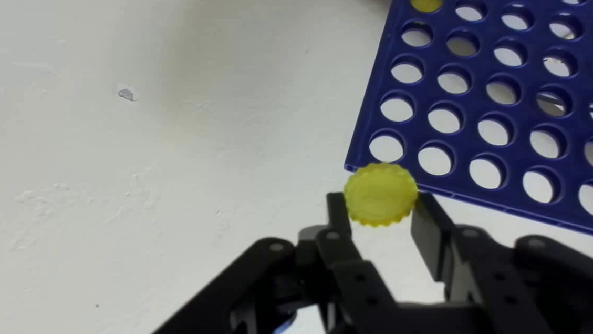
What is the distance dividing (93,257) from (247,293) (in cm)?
27.7

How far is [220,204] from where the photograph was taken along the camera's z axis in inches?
14.74

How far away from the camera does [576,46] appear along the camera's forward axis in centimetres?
27.1

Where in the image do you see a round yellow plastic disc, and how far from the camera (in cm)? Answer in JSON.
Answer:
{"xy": [380, 194], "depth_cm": 15.7}

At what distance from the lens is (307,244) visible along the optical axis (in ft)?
0.422

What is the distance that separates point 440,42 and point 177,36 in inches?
9.41

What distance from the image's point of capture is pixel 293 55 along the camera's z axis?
0.426 m

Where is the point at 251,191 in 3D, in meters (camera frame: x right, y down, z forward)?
(-0.045, 0.025, 0.389)

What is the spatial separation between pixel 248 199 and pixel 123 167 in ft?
0.384

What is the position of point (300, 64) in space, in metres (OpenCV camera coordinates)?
(0.005, -0.113, 0.429)

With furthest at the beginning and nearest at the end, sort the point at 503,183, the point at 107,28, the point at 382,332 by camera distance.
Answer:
the point at 107,28, the point at 503,183, the point at 382,332

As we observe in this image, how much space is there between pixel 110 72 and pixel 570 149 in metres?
0.363

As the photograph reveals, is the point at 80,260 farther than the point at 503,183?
Yes

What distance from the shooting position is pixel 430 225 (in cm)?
14.0

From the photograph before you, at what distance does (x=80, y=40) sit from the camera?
1.096 ft

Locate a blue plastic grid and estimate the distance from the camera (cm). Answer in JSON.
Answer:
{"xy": [524, 115], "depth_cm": 26.0}

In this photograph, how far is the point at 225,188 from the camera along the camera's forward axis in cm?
37.8

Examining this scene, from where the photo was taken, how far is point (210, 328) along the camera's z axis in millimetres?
87

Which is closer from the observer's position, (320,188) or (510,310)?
(510,310)
